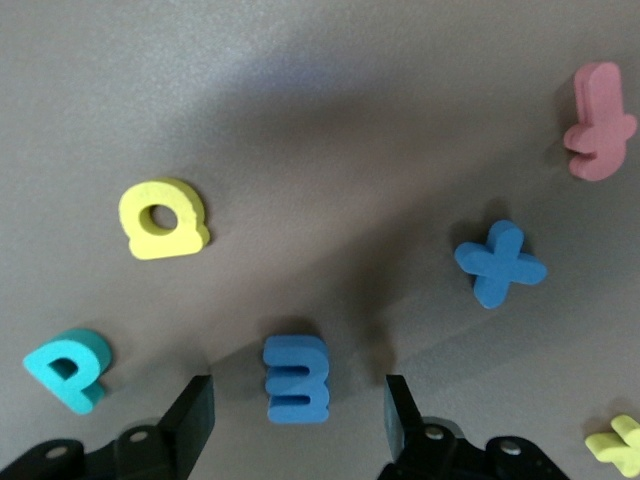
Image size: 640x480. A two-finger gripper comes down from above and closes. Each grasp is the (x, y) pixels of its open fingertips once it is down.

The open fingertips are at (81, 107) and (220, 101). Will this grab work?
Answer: No

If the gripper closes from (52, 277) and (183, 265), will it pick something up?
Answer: No

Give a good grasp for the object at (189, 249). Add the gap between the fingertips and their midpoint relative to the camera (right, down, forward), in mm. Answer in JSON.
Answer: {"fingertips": [[98, 224], [237, 211]], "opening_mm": 47, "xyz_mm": [-52, -9, 128]}

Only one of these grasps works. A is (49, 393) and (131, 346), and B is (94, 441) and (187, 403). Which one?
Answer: A

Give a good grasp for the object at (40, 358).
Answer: [[38, 389], [131, 339]]

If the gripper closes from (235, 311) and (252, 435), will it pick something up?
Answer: No

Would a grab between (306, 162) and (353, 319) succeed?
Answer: No

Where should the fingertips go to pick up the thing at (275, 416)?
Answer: [[239, 379], [356, 377]]

